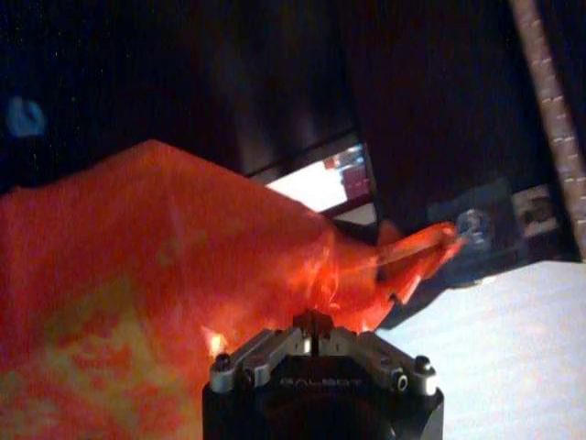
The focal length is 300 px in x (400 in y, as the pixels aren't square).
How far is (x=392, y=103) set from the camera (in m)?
0.266

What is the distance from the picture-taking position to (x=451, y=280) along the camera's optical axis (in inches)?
9.73

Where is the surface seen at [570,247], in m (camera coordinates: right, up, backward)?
(0.205, -0.014, -0.221)

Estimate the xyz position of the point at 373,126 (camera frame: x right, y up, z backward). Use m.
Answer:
(0.069, 0.066, -0.270)

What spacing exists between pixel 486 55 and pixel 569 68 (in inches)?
2.15

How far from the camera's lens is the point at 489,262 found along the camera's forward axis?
0.783 ft

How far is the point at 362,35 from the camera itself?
277mm

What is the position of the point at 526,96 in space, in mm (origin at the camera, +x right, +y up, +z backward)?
(183, 75, -236)

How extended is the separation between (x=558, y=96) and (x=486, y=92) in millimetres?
46

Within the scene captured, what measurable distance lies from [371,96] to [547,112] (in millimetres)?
133

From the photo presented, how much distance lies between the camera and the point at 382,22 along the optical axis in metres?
0.272

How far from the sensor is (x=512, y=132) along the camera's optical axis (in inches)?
9.39

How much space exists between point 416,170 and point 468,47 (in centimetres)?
8.8

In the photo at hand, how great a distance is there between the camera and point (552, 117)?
0.222 m

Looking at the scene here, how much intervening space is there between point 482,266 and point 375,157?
0.362ft

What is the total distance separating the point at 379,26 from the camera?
0.273 m

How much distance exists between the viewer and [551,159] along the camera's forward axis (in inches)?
8.87
